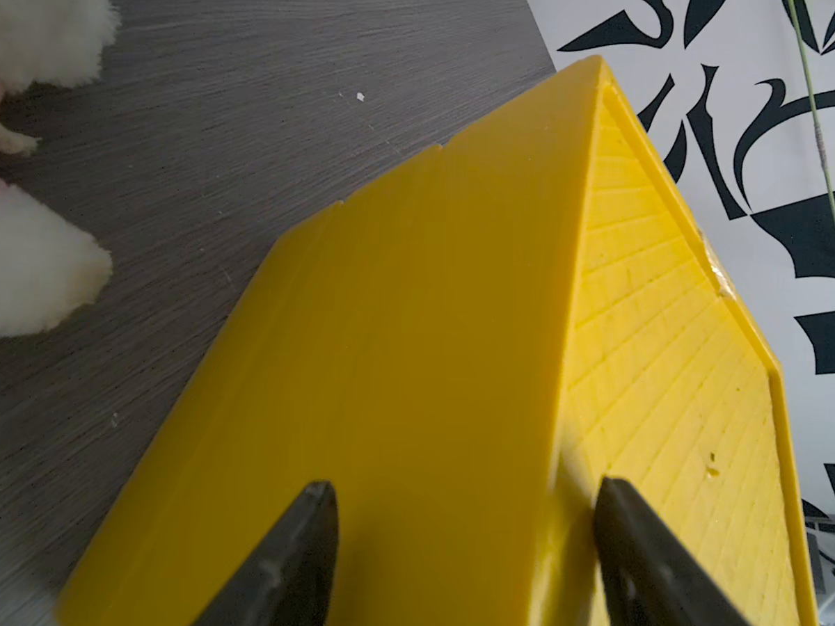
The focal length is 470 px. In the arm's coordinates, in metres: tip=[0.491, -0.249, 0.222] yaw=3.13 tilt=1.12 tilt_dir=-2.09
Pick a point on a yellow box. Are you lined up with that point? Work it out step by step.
Yellow box: at (485, 340)
Going straight down, the gripper lands at: (458, 508)
Error right in the picture ≈ 0.004 m
Error up in the picture ≈ 0.033 m
Picture right, in the arm's axes = (cos(yaw), sin(yaw)) = (cos(3.13), sin(3.13)) = (-1.000, 0.012)
Picture up, in the arm's axes = (-sin(yaw), cos(yaw)) = (-0.012, -1.000)
Move = error right * picture right + error up * picture up = 0.004 * (-1.000, 0.012) + 0.033 * (-0.012, -1.000) = (-0.004, -0.033) m
Target = tip + move = (0.491, -0.249) + (-0.004, -0.033) = (0.487, -0.282) m
Distance to move = sqrt((-0.004)^2 + (-0.033)^2) = 0.033 m
Lined up (within 0.02 m)? 0.033 >= 0.02, so no
